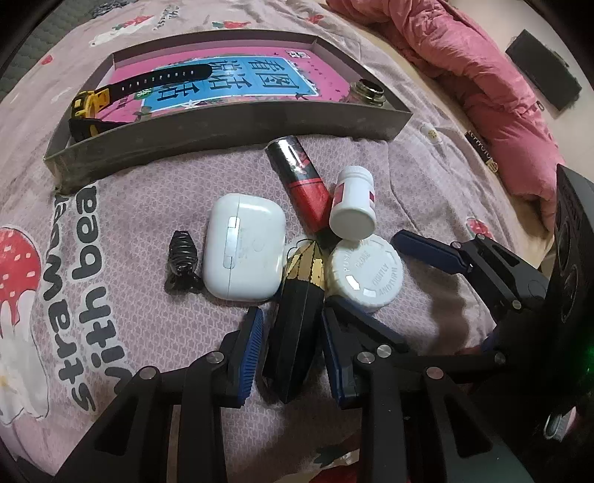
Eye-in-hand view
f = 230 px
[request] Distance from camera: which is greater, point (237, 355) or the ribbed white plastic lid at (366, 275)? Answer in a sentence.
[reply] I'd go with the ribbed white plastic lid at (366, 275).
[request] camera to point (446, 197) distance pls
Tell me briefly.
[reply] Roughly 168 millimeters from the viewpoint.
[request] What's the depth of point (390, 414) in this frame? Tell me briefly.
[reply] About 47 millimeters from the camera.
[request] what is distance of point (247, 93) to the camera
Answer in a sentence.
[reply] It's roughly 163 millimeters from the lens.
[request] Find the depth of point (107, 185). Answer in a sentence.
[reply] I'd estimate 107 millimeters.
